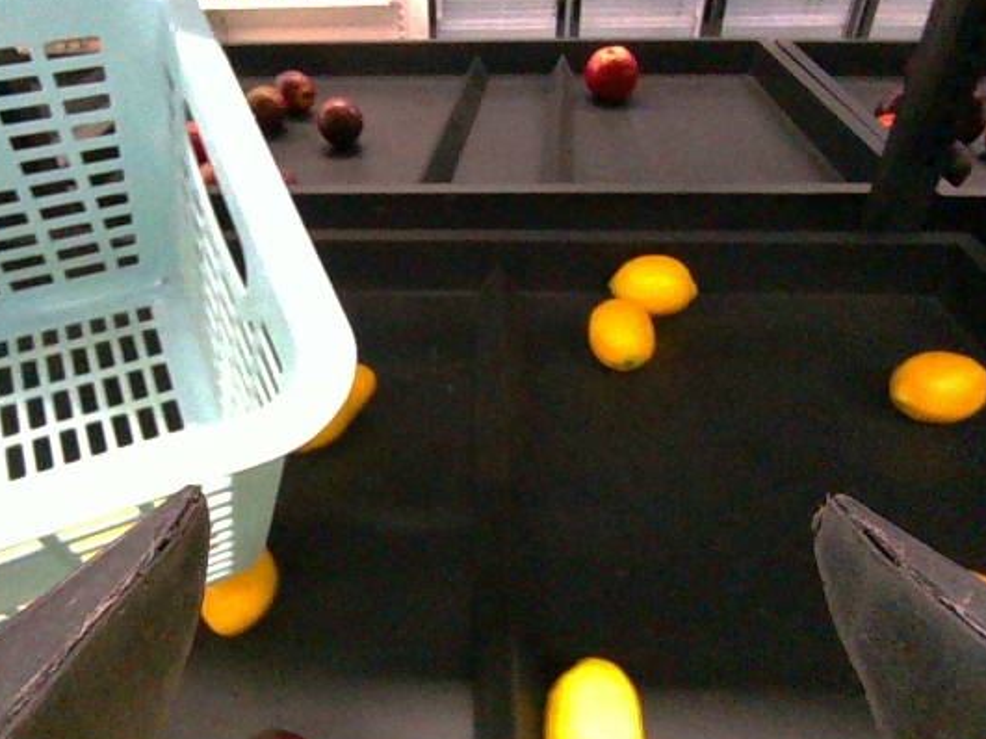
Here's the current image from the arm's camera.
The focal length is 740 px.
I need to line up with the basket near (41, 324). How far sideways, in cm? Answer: left 25.8
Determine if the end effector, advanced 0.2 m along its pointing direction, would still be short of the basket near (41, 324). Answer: yes
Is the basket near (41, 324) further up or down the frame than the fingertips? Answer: up
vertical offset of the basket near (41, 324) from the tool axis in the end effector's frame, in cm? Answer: down 13.9
